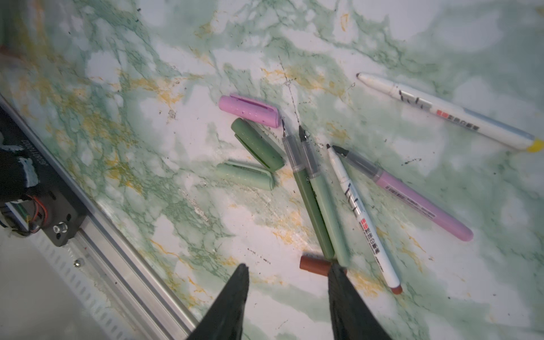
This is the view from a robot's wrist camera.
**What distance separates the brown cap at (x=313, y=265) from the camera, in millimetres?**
175 mm.

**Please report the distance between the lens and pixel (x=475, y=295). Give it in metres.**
0.154 m.

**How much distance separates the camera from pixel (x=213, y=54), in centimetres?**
18.0 cm.

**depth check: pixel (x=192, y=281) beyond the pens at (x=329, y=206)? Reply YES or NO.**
YES.

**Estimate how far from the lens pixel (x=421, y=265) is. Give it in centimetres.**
16.1 cm.

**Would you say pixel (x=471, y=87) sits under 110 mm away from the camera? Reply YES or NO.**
NO.

